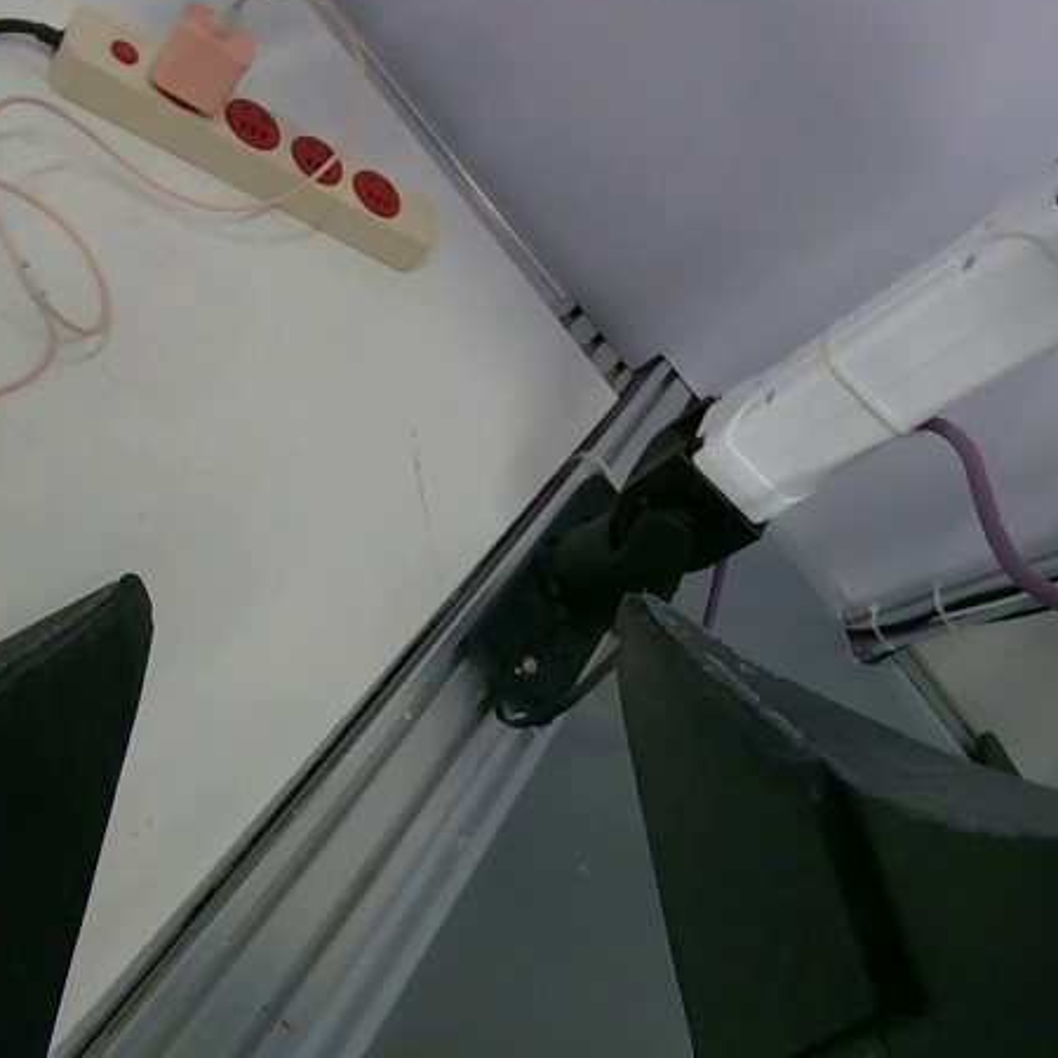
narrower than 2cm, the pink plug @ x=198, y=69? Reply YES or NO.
NO
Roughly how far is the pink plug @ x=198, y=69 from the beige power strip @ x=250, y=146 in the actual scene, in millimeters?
52mm
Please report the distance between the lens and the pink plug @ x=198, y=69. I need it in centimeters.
50cm
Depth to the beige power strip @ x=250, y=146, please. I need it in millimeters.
542mm
